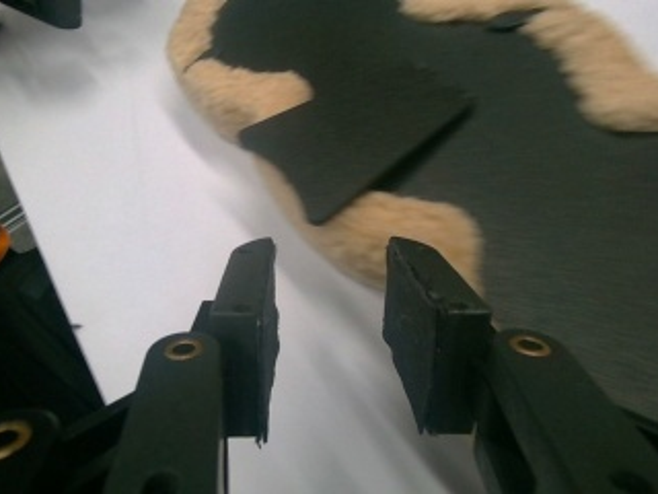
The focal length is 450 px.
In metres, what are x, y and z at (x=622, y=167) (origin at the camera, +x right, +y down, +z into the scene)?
(0.084, -0.023, 0.134)

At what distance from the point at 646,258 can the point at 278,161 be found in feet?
0.344

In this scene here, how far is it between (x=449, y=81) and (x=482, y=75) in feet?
0.038

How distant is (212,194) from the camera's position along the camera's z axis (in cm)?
18.4

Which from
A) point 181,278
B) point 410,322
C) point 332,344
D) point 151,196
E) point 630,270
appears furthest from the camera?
point 151,196

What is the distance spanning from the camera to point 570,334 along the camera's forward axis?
96 millimetres

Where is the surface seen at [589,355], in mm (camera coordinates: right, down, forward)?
(52, 22, 94)

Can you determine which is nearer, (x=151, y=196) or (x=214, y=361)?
(x=214, y=361)

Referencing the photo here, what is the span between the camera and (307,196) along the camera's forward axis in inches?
5.37

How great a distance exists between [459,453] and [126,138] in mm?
193

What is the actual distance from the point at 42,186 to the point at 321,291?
0.489ft

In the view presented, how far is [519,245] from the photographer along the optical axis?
127 millimetres

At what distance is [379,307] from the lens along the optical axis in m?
0.149

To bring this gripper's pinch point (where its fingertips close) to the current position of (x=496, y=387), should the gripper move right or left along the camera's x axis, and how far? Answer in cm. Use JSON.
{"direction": "right", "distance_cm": 2.5}

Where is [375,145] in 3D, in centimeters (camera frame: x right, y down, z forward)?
(1.4, -3.3, 14.5)

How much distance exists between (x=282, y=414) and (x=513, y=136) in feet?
0.368

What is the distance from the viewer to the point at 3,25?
29.0 cm

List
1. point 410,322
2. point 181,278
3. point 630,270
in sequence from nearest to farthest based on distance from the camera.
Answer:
point 410,322 < point 630,270 < point 181,278

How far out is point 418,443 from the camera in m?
0.126

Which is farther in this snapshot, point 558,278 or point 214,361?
point 558,278

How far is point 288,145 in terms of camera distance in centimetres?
14.7

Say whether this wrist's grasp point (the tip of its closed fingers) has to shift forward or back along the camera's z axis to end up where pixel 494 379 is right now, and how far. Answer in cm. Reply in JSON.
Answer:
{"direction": "back", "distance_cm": 4.5}

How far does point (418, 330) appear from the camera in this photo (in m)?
0.080

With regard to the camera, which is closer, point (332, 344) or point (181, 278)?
point (332, 344)

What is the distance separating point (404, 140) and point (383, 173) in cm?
1.5

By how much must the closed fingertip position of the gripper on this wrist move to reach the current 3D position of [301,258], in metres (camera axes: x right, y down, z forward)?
(-0.010, -0.002, 0.049)

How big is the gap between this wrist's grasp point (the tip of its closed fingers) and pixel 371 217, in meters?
0.028
